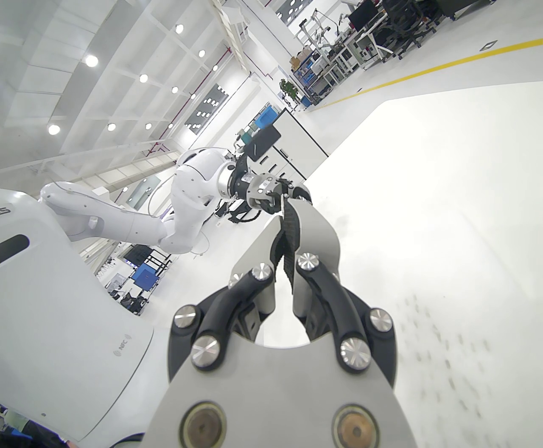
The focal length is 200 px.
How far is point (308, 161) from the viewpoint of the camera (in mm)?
2395

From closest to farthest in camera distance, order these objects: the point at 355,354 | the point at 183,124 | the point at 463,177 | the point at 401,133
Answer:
the point at 355,354 < the point at 463,177 < the point at 401,133 < the point at 183,124

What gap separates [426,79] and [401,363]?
111.90 inches

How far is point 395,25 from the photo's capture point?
10.165ft

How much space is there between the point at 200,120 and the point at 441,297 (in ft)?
21.852

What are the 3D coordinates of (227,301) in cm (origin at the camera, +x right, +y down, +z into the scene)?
(-1.6, 3.3, 7.3)

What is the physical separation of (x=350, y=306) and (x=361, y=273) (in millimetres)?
242

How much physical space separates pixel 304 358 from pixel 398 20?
16.022 feet

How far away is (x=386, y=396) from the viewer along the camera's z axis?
0.157 feet

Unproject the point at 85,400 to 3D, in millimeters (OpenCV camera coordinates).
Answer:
(-274, 276, 253)

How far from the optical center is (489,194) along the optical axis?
0.707 ft

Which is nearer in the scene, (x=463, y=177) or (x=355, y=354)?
(x=355, y=354)

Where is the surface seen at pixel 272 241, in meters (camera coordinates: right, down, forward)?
(0.000, 0.015, 0.106)

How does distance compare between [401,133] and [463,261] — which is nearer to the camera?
[463,261]

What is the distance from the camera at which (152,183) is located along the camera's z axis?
549.7 cm

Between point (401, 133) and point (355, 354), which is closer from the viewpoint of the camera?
point (355, 354)

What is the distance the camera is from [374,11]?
3.341 m

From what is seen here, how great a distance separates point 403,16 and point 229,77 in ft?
14.294

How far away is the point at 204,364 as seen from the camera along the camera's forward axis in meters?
0.054

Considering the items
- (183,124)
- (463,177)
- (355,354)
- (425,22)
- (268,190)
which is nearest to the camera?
(355,354)

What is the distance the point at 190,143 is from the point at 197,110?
0.971 meters

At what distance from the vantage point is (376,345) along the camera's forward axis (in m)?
0.062

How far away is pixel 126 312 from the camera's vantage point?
15.97 inches
